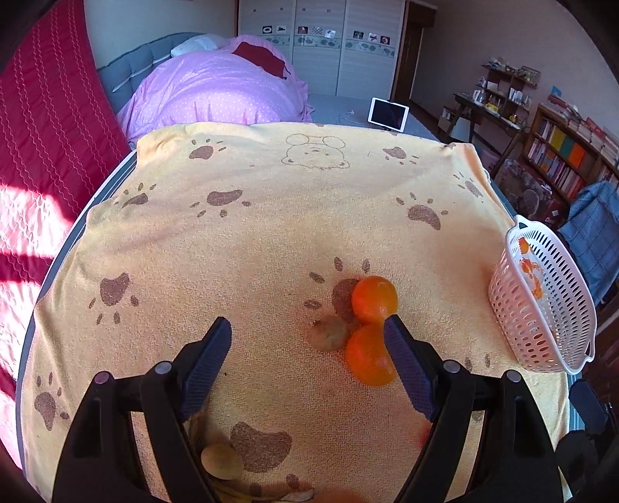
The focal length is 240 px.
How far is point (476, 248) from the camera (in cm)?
24.2
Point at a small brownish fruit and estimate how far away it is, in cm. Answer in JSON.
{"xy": [328, 337], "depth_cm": 16.3}
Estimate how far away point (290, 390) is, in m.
0.150
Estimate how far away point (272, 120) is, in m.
0.818
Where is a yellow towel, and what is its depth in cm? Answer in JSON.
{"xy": [240, 248], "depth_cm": 21.7}
